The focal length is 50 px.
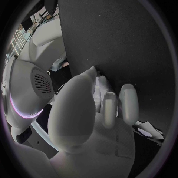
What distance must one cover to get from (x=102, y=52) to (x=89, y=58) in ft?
0.15

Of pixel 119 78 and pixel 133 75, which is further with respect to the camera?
pixel 119 78

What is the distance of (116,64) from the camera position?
7.5 cm

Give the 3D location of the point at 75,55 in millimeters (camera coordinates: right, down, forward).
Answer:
(-46, -93, 151)

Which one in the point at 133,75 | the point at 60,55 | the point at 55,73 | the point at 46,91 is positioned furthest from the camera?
the point at 55,73

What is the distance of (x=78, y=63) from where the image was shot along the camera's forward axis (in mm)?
177

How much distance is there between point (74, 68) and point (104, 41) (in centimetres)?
22.9

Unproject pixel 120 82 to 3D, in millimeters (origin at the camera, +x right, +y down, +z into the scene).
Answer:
(65, -12, 92)

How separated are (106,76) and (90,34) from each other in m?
0.08

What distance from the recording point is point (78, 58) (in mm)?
150

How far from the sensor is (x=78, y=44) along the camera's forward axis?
0.342ft

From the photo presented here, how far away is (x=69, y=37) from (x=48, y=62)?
0.716 ft

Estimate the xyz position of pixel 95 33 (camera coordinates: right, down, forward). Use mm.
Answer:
(9, -72, 61)

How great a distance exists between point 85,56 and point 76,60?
6.8cm

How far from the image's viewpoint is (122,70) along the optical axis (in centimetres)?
7.2

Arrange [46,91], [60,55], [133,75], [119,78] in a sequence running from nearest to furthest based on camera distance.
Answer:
[133,75]
[119,78]
[46,91]
[60,55]

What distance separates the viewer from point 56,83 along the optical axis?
1.30m

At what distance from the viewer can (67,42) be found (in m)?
0.13

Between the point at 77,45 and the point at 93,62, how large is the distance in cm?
5.8

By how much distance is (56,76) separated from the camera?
50.10 inches

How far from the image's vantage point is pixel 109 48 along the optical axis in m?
0.07

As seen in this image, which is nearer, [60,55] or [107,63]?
[107,63]
